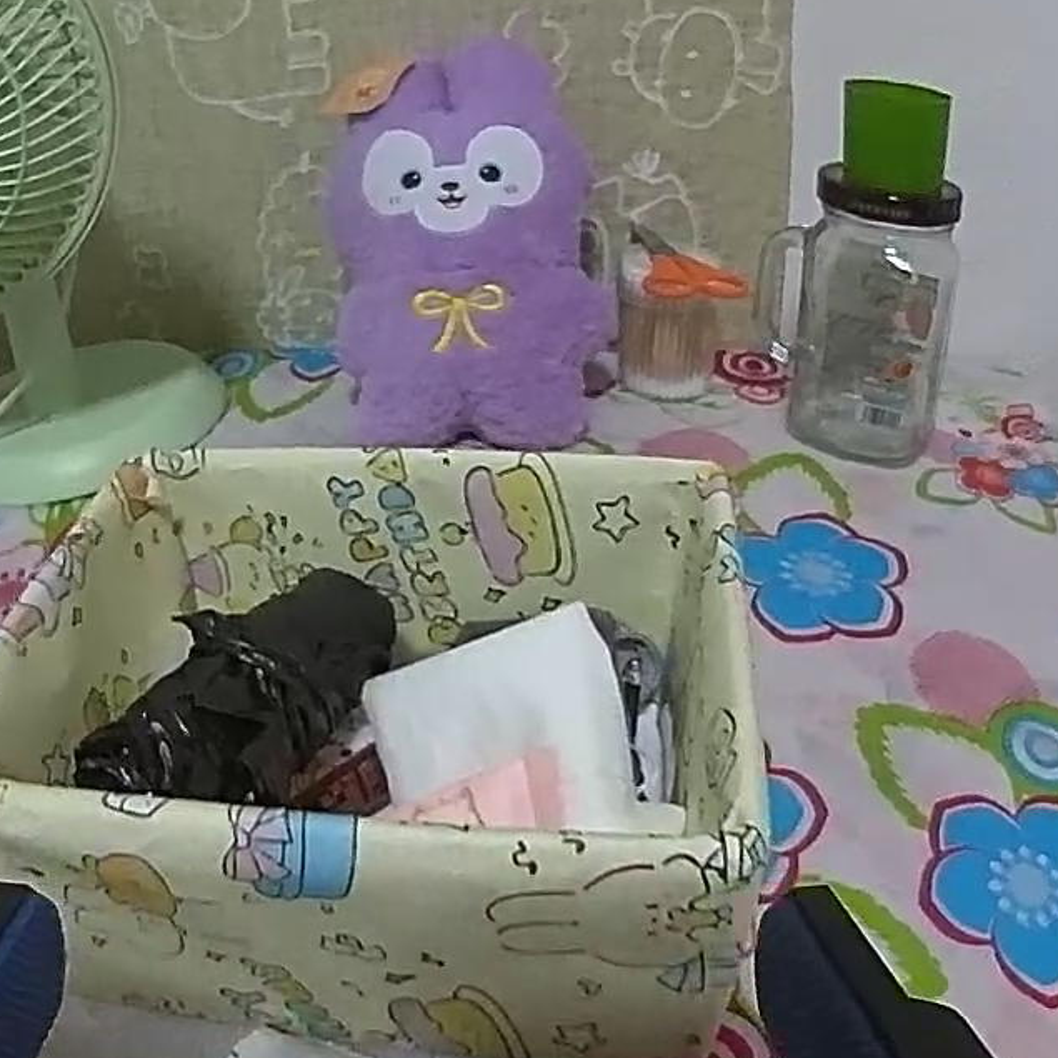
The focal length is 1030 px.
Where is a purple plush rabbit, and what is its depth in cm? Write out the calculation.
Position in the image: (475, 314)
Edges: (339, 256), (579, 237)
Apparent size = √((579 − 339)² + (256 − 237)²) = 241 px
Physical size ≈ 12.2 cm
Depth = focal length × physical size ÷ apparent size = 1030 × 12.2 ÷ 241 = 52.1 cm
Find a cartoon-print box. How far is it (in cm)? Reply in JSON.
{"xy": [530, 945], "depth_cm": 21.4}
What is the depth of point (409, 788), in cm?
27.8
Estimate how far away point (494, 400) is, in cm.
49.4
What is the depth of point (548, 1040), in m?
0.240
